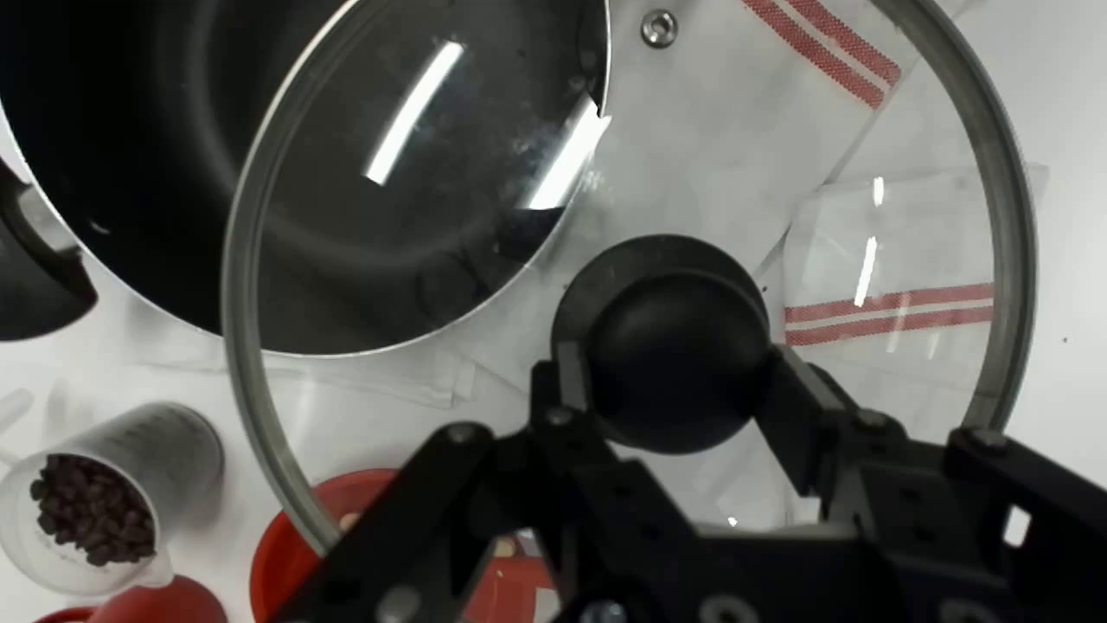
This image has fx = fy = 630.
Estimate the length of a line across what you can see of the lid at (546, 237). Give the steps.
True size ≈ 25.2 cm
Opposite edges: (223, 297), (1016, 151)
Size in the image = √((1016 - 223)² + (297 - 151)²) = 806 px
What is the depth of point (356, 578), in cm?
8.6
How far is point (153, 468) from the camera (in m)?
0.330
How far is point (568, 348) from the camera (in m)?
0.161
